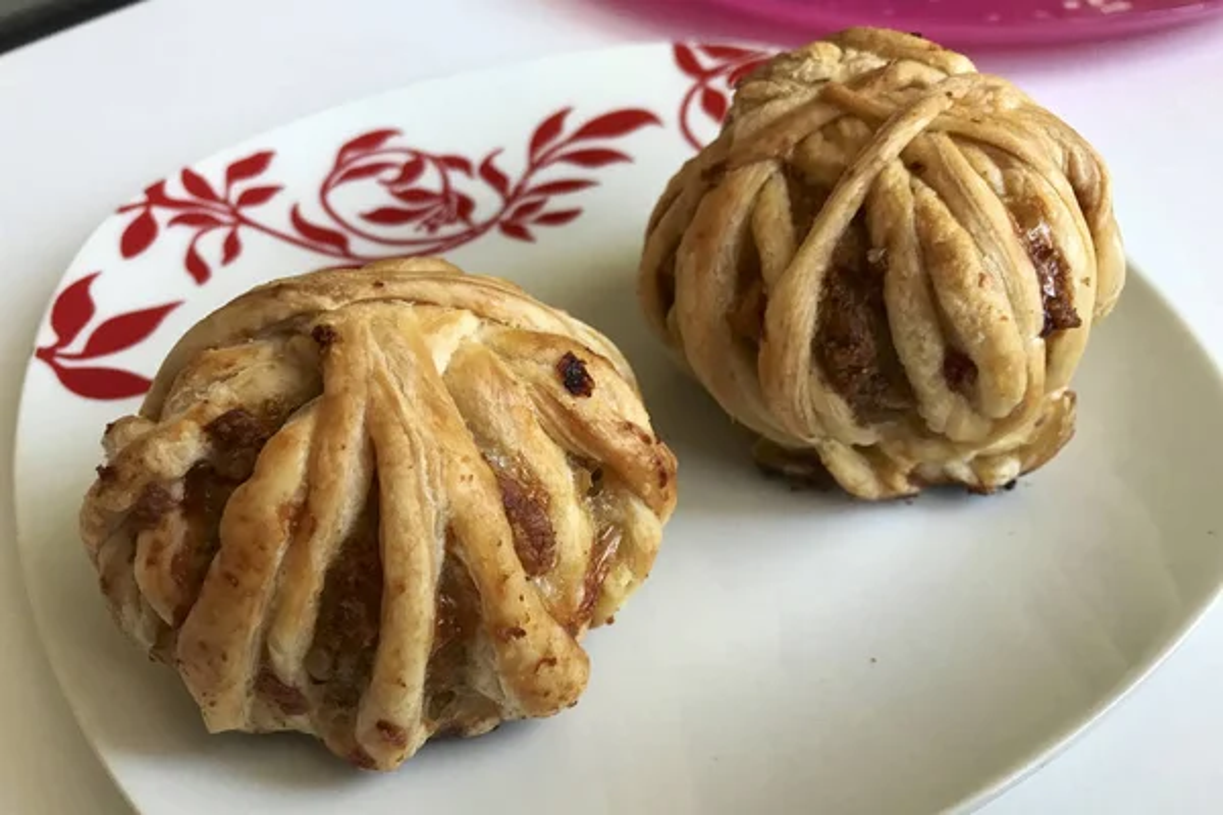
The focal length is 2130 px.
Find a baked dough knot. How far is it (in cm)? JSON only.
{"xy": [380, 508], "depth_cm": 28.3}
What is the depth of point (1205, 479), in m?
0.335
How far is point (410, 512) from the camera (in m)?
0.280
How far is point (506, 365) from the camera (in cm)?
29.9
